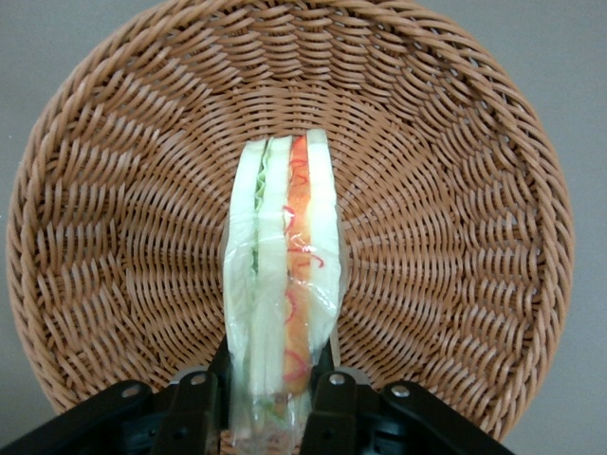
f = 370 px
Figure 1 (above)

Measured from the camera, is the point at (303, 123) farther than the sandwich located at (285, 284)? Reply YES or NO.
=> YES
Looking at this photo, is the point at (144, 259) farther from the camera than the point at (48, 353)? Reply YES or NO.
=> YES
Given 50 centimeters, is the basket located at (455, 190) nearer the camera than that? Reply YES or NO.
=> YES
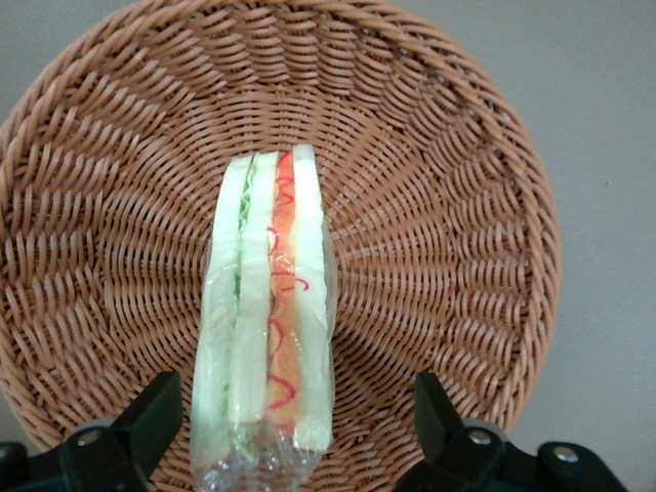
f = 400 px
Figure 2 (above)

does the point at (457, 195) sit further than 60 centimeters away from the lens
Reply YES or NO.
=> NO
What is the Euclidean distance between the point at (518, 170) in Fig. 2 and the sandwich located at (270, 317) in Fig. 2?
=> 13.6 centimeters or so.
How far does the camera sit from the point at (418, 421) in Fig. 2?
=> Around 13.8 centimeters.
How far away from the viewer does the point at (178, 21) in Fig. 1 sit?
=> Close to 17.7 centimeters.
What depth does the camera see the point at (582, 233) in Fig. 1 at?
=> That's 24.4 centimeters.
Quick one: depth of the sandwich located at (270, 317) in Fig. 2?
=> Roughly 14.7 centimeters.
